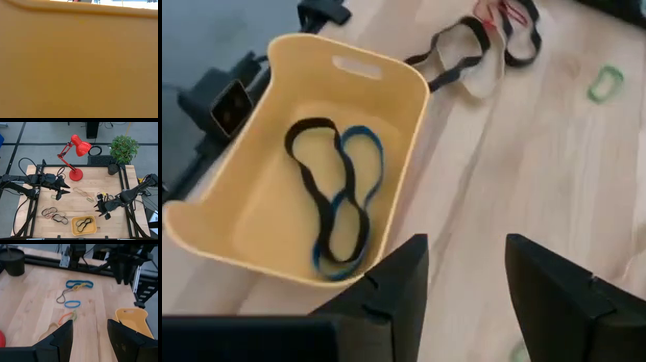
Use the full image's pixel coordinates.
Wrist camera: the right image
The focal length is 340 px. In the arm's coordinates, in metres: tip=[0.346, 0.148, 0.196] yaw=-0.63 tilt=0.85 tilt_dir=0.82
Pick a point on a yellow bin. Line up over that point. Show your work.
Yellow bin: at (254, 224)
Going straight down, the gripper lands at: (412, 319)
Gap right in the picture ≈ -0.140 m
Gap up in the picture ≈ 0.071 m
Picture right, in the arm's axes = (cos(yaw), sin(yaw)) = (cos(-0.63), sin(-0.63)) = (0.808, -0.589)
Picture up, in the arm's axes = (-sin(yaw), cos(yaw)) = (0.589, 0.808)
Move = gap right × picture right + gap up × picture up = -0.140 × (0.808, -0.589) + 0.071 × (0.589, 0.808) = (-0.071, 0.140) m
Goal = tip + move = (0.346, 0.148) + (-0.071, 0.140) = (0.275, 0.288) m
Length of the move = √((-0.071)² + 0.140²) = 0.157 m
Lined up to begin with (within 0.02 m)? 0.157 ≥ 0.02, so no
